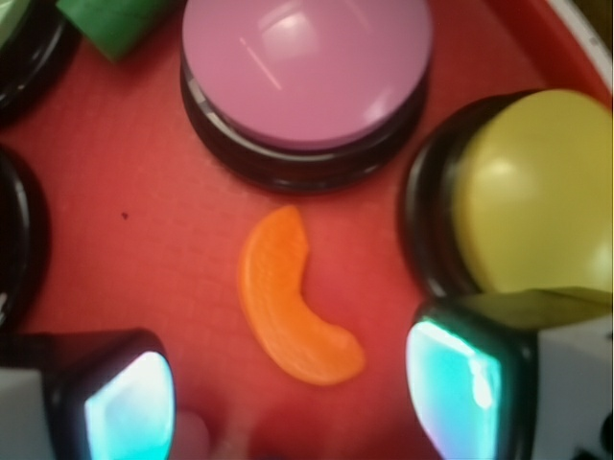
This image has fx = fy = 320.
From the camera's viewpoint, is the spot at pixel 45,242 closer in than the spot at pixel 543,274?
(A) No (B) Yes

A

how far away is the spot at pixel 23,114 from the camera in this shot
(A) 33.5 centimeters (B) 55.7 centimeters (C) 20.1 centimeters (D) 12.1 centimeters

D

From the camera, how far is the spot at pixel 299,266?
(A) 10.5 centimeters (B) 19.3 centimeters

A

